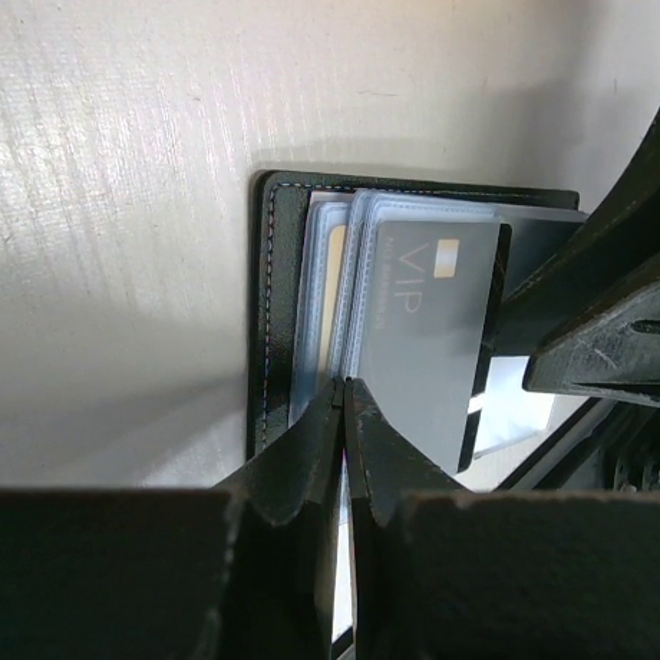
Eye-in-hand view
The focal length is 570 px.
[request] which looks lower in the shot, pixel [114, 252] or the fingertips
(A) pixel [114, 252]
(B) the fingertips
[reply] (B)
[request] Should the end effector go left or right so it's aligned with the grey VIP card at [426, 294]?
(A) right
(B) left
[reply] (A)
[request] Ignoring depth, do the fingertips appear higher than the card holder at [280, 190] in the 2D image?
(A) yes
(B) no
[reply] (B)
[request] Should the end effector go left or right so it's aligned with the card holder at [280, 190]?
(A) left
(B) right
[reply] (A)
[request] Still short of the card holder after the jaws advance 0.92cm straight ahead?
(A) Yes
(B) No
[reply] (A)
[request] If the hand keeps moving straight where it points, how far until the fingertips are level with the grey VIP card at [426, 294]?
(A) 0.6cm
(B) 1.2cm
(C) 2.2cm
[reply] (C)
